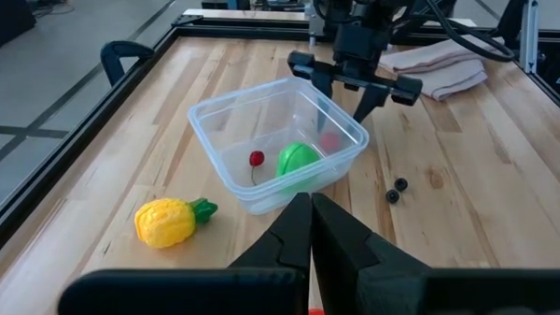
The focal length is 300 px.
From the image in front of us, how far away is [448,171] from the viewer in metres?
0.382

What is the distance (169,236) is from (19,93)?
2.818m

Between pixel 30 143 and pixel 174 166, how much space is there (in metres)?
2.042

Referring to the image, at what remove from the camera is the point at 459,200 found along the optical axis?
1.147 feet

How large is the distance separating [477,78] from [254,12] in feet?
1.855

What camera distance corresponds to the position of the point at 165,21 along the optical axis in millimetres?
3395

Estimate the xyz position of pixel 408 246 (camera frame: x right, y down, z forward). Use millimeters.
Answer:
(133, 92, 308)

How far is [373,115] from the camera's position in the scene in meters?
0.473

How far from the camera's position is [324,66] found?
39.9 centimetres

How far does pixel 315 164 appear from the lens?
0.299 m

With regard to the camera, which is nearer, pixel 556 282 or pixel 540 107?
pixel 556 282

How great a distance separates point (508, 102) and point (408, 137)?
21.9cm

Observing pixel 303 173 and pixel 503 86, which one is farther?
pixel 503 86

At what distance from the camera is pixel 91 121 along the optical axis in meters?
0.445

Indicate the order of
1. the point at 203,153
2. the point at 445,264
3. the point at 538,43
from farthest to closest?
the point at 538,43
the point at 203,153
the point at 445,264

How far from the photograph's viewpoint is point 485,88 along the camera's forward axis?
530 millimetres

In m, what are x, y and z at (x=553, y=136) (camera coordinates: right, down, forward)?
(0.403, -0.032, 0.430)

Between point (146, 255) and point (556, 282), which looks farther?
point (146, 255)

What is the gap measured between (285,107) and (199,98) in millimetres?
163

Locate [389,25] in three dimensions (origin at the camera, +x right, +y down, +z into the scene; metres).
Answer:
(0.137, -0.164, 0.370)

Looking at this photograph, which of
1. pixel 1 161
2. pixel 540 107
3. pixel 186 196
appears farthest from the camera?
pixel 1 161

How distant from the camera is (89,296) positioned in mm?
35

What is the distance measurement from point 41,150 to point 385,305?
229.1cm
